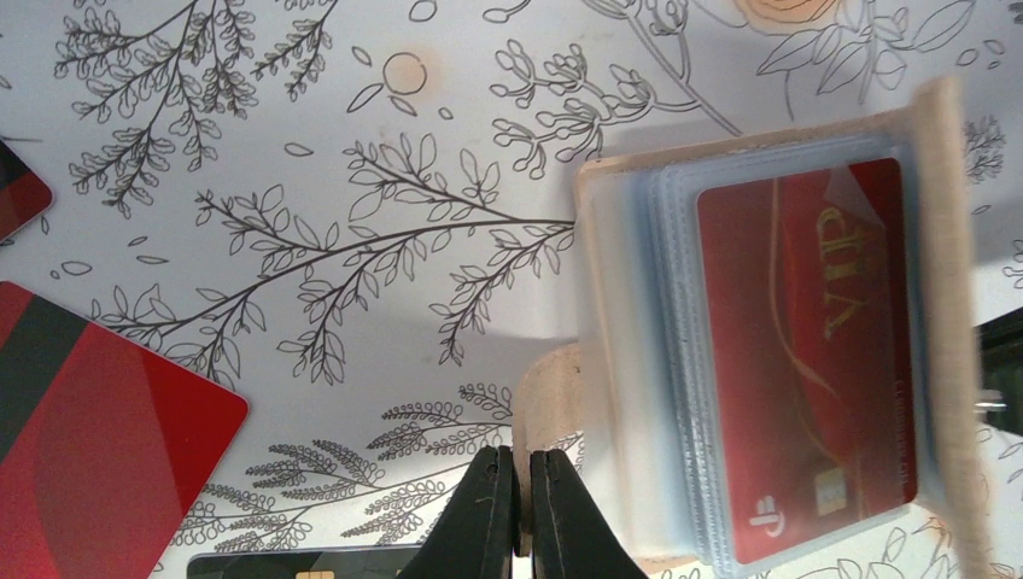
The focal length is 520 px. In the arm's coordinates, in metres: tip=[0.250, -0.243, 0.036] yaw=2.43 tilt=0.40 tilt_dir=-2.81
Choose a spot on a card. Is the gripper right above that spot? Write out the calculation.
Card: at (800, 232)
Where the gripper would land: (498, 422)
Gap right in the image ≈ 0.059 m
Gap up in the image ≈ 0.044 m
Image right, in the arm's axes = (cos(yaw), sin(yaw)) = (cos(2.43), sin(2.43)) = (-0.757, 0.653)
Image up, in the arm's axes = (-sin(yaw), cos(yaw)) = (-0.653, -0.757)
Move = gap right × image right + gap up × image up = 0.059 × (-0.757, 0.653) + 0.044 × (-0.653, -0.757) = (-0.073, 0.005) m
Goal = tip + move = (0.250, -0.243) + (-0.073, 0.005) = (0.177, -0.238) m
Length of the move = √((-0.073)² + 0.005²) = 0.073 m
Lined up (within 0.02 m)? 0.073 ≥ 0.02, so no
